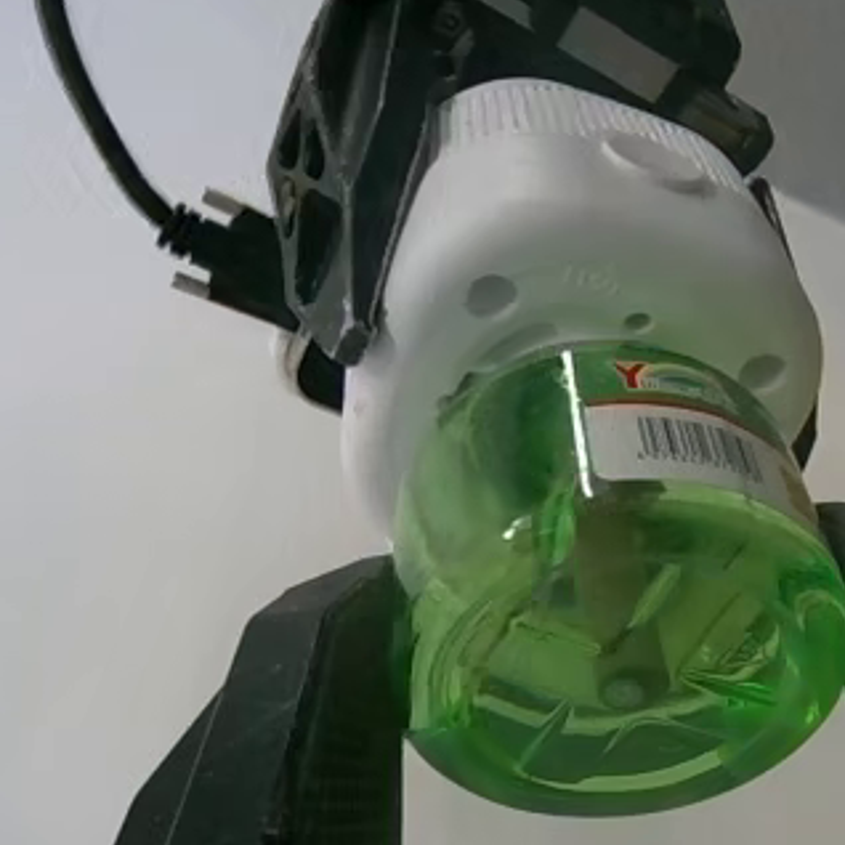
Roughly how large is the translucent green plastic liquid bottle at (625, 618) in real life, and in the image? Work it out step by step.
True size ~ 4.8 cm
Edges: (604, 342), (640, 811)
Size in pixels = sqrt((640 - 604)**2 + (811 - 342)**2) = 470 px
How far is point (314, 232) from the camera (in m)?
0.137
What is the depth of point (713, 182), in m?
0.119
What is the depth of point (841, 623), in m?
0.094
